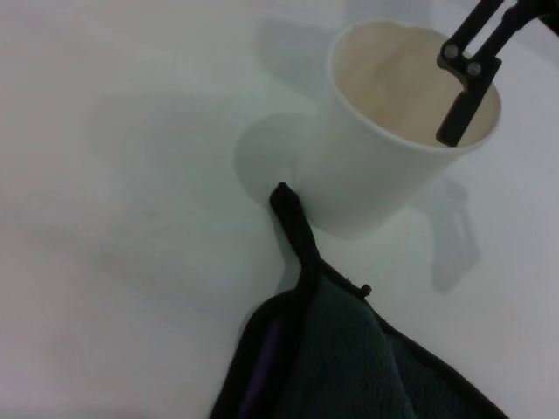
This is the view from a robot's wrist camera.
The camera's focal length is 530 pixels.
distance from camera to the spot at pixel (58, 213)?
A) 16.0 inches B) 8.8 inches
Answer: B)
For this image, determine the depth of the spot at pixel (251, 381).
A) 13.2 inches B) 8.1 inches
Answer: B)
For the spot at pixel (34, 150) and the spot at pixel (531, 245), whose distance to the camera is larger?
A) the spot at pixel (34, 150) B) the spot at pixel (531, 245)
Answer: B)
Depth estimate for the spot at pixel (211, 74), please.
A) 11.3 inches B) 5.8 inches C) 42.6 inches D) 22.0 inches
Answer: A)
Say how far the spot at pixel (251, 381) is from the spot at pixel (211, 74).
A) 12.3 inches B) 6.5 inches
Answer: B)
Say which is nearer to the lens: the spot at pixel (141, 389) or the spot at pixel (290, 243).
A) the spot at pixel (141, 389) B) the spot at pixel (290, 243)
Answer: A)
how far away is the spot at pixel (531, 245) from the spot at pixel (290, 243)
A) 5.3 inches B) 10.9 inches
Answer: A)
